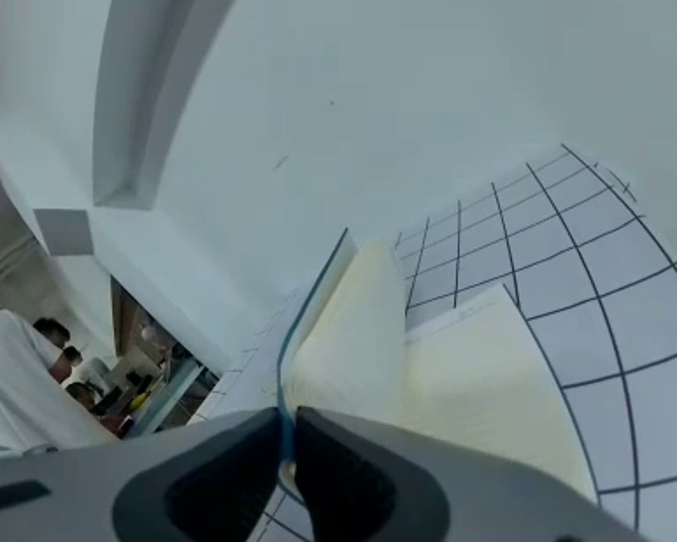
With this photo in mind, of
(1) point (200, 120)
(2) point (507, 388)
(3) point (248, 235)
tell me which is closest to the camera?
(2) point (507, 388)

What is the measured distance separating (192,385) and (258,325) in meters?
0.631

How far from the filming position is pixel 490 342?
0.703ft

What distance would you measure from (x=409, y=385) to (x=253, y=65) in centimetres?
59.3

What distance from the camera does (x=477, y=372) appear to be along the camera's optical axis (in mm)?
199

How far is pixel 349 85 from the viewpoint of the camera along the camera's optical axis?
0.417 m

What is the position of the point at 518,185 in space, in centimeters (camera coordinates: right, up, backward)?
(27.6, 12.9, -37.1)

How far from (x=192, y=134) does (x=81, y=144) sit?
1.212 feet

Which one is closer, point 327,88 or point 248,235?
point 327,88

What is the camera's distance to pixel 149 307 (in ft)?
3.207

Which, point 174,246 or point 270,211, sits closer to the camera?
point 270,211

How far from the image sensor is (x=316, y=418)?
3.48 inches

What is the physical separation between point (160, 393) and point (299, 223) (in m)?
1.142

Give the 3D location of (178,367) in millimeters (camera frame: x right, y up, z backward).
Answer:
(-859, -534, -1220)

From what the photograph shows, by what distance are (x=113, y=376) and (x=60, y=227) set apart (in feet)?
4.853

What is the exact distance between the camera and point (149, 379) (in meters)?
1.486

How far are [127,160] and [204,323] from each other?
644mm

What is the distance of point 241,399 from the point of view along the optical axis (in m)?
0.449

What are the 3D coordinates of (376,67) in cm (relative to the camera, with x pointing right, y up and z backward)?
(7.5, 33.6, -38.7)

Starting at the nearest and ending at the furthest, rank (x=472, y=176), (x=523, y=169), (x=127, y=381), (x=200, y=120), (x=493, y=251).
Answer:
(x=493, y=251)
(x=523, y=169)
(x=472, y=176)
(x=200, y=120)
(x=127, y=381)

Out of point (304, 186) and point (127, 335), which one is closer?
point (304, 186)

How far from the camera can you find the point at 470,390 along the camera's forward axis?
0.190 meters

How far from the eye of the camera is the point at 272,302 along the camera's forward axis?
90.0 centimetres
